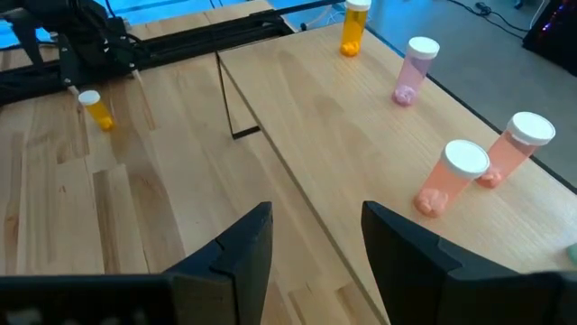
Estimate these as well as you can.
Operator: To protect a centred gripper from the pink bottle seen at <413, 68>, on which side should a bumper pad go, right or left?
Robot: right
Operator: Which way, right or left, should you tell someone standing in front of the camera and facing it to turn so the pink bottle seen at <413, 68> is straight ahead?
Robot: left
